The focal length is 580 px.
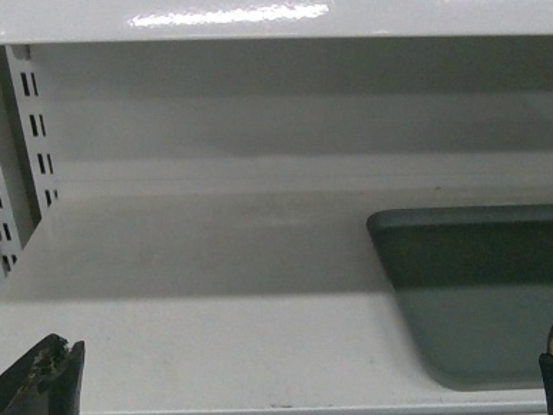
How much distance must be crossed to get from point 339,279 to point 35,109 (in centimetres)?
38.4

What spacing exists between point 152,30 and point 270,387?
26.8cm

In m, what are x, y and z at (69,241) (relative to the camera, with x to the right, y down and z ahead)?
(-0.216, 0.035, 0.596)

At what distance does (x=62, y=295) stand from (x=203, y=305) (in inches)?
5.20

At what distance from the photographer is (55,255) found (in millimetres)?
574

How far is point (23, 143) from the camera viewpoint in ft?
2.209

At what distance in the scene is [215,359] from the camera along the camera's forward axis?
1.453 feet

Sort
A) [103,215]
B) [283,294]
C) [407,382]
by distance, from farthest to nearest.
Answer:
[103,215]
[283,294]
[407,382]

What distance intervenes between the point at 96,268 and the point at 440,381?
0.330m

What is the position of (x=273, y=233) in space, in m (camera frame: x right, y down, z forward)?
(-0.003, 0.027, 0.612)

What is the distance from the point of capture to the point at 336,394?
0.411 meters

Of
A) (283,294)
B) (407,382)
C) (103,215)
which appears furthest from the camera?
(103,215)

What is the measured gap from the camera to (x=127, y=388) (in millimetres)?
417

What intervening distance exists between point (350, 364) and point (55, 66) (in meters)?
0.439

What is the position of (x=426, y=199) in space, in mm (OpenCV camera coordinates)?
(173, -9, 675)

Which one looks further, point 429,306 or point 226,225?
point 226,225

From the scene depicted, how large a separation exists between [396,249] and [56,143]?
1.304 feet

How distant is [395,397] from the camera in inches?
16.15

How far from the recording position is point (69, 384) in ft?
0.314

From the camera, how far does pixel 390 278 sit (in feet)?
1.768

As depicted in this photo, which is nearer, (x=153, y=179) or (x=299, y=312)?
(x=299, y=312)

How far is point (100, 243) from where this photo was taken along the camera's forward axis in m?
0.594

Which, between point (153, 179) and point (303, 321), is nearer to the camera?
point (303, 321)
